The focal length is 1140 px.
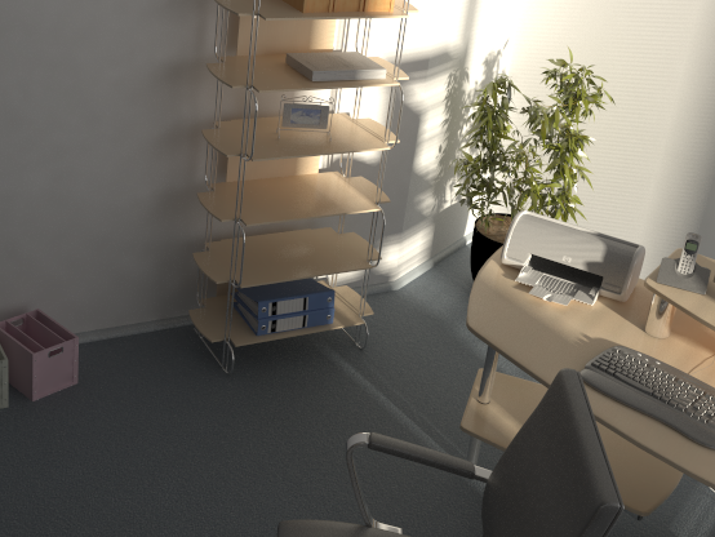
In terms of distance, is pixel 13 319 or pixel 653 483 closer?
pixel 653 483

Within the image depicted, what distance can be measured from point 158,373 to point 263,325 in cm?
42

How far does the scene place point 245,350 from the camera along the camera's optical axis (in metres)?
4.49

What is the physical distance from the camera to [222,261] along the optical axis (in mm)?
4299

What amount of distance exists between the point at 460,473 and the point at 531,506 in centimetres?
31

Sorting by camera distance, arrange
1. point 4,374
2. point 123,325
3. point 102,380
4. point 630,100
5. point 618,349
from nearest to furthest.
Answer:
point 618,349 < point 4,374 < point 102,380 < point 123,325 < point 630,100

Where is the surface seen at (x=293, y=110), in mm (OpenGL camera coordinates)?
(-228, 567, -4096)

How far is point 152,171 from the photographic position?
423 cm

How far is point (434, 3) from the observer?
449 centimetres

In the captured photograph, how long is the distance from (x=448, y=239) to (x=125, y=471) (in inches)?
86.0

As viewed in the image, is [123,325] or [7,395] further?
[123,325]

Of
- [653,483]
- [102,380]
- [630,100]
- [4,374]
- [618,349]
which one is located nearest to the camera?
[618,349]

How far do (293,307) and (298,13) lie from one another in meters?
1.15

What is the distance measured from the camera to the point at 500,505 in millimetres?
2648

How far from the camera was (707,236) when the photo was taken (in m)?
5.03

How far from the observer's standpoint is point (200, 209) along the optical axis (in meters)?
4.41

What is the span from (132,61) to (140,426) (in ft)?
4.14

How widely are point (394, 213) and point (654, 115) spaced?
124cm

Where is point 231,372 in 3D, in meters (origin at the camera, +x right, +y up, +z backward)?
(-0.47, -0.38, -4.29)

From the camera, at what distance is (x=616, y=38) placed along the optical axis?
497 centimetres

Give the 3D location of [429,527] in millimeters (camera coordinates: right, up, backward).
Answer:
(231, -828, -3698)

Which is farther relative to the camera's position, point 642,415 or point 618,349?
point 618,349

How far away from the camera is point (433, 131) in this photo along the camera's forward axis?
4872 mm
